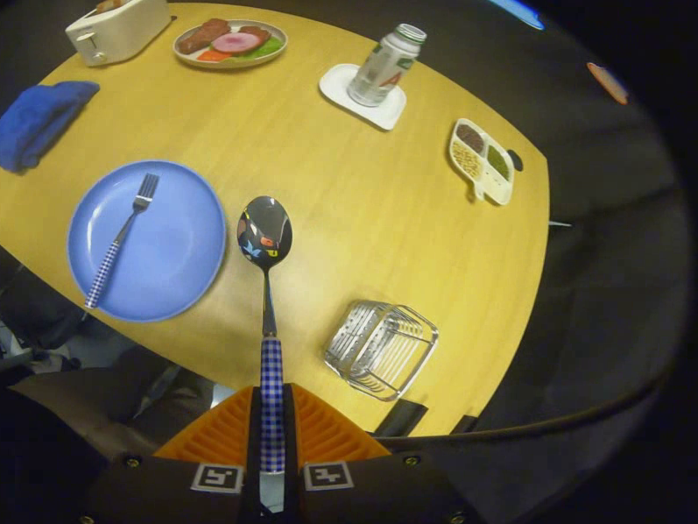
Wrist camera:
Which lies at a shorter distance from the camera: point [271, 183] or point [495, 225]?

point [271, 183]

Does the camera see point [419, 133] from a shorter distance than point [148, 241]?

no

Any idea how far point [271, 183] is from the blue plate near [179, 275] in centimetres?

17.2

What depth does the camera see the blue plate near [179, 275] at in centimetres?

28.4

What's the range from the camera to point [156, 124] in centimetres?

29.2

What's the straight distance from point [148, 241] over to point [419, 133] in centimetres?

44.9

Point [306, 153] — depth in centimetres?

36.2

